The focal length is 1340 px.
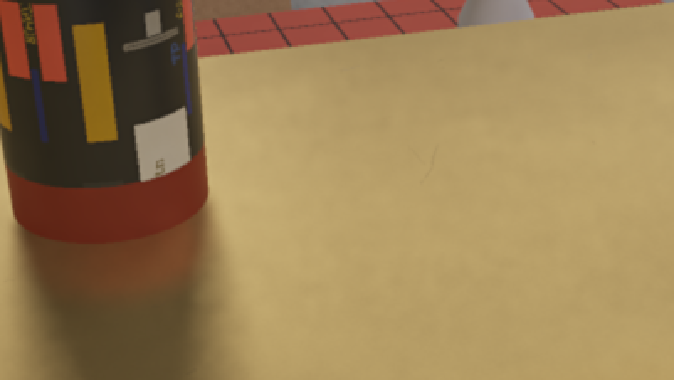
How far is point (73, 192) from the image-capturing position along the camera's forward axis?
0.319 m

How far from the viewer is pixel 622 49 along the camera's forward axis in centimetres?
43.1

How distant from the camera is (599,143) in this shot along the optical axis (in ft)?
1.205

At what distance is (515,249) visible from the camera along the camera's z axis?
0.315 metres
